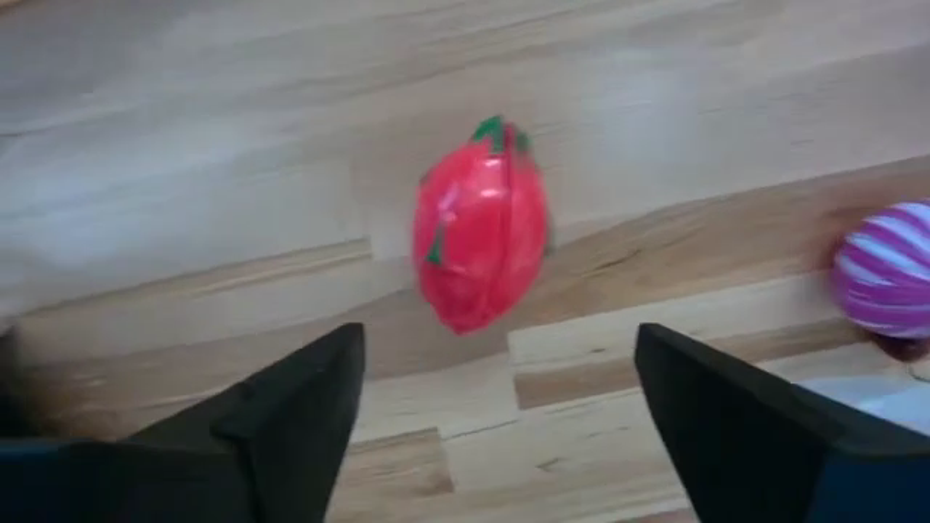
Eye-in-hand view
[request] For a viewer looking at a mirror reflection of this photo, which item sits on the left-hand side, the red toy fruit at (480, 223) or the magenta striped ball?
[reply] the magenta striped ball
[request] In a mirrored, selfie-style preview of this shot, which way from the magenta striped ball is the red toy fruit at (480, 223): left or right?
[reply] right
